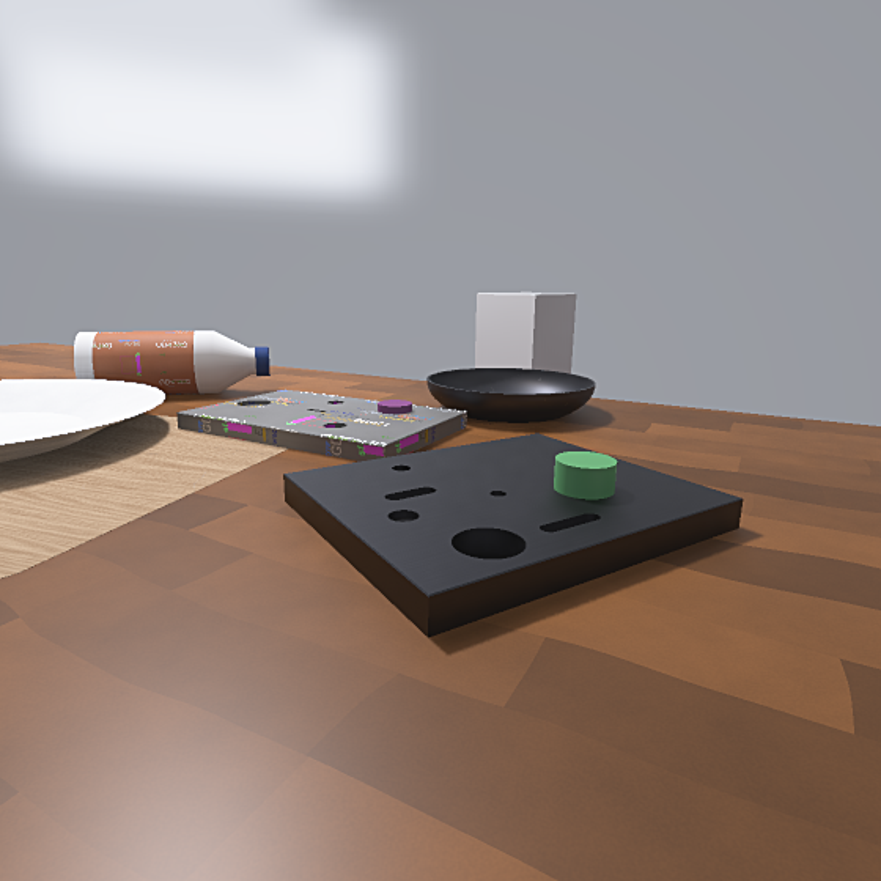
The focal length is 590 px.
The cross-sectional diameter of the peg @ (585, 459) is 3 centimetres.
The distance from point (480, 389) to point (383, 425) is 20 centimetres.
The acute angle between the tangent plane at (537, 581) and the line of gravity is 0°.
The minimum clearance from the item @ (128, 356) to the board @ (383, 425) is 6 centimetres.
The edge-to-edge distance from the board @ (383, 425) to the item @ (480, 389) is 1 centimetre.
